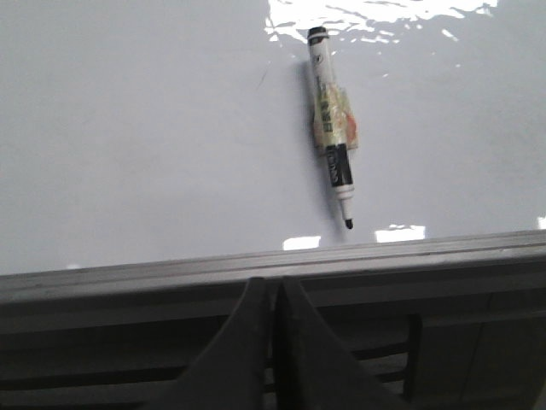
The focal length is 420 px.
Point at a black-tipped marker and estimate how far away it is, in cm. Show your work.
Location: (333, 126)
Opposite edges: (315, 28), (353, 223)
Span in pixels = sqrt((353 - 315)**2 + (223 - 28)**2) = 199 px
Physical span ~ 13.4 cm
Depth = focal length * physical span / span in pixels = 420 * 13.4 / 199 = 28.3 cm
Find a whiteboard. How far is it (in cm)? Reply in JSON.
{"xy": [128, 128], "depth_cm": 29.0}
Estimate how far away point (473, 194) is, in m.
0.306
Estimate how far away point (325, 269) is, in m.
0.288
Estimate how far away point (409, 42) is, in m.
0.307
